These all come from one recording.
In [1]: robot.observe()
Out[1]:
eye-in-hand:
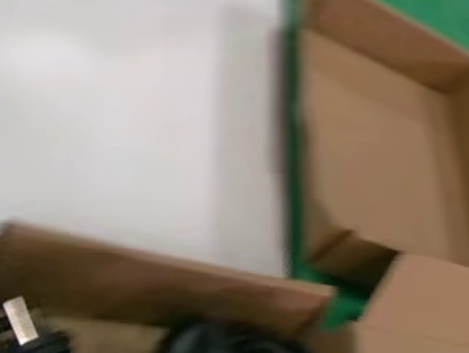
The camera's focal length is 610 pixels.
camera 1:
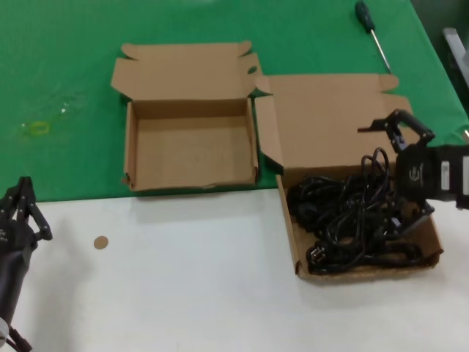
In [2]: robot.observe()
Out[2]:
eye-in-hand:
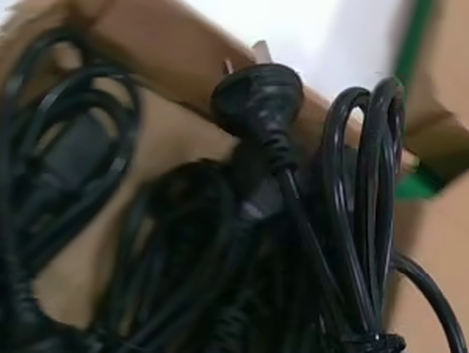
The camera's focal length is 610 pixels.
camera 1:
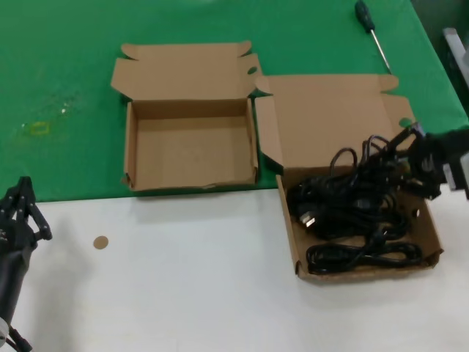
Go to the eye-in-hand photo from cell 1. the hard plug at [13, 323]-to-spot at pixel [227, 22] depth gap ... 9 inches
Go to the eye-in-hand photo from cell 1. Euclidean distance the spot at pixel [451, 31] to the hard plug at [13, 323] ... 23 inches
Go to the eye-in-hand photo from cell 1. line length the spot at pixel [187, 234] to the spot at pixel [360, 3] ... 10 inches
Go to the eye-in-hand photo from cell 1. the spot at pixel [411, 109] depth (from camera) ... 22 inches
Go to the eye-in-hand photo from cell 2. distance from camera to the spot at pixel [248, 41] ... 14 inches
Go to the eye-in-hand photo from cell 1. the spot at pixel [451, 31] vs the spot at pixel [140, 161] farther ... the spot at pixel [451, 31]
